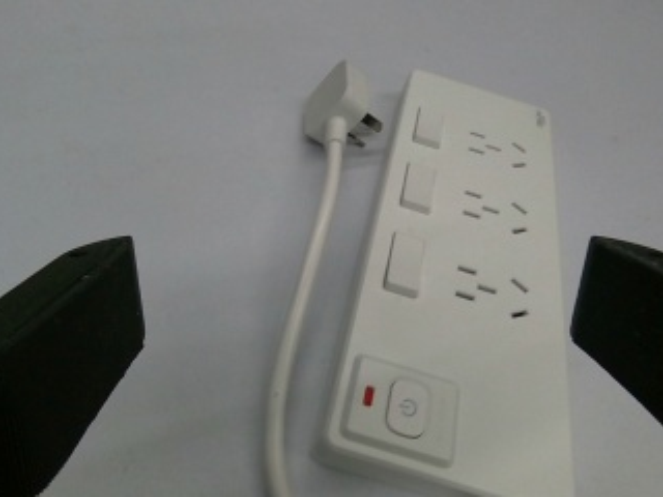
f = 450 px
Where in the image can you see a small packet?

can't see any small packet

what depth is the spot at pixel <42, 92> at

234 mm

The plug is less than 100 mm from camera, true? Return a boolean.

false

